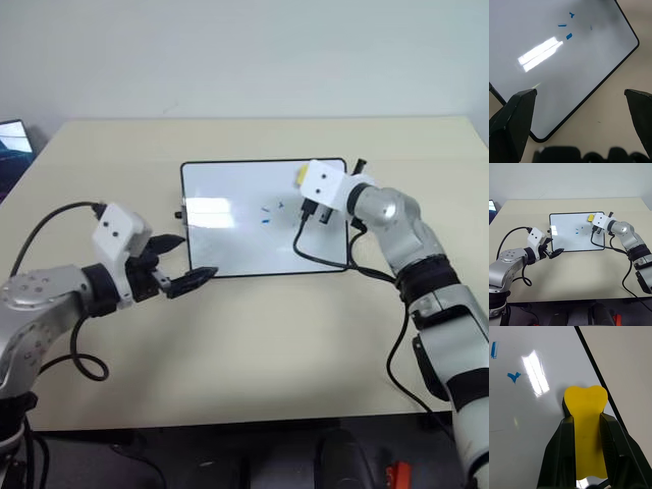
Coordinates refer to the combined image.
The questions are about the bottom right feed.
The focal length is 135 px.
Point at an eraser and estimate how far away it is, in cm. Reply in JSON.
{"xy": [586, 414], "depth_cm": 9.8}
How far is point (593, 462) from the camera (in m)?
0.09
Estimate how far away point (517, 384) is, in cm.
10.7
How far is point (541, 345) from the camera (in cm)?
11.4
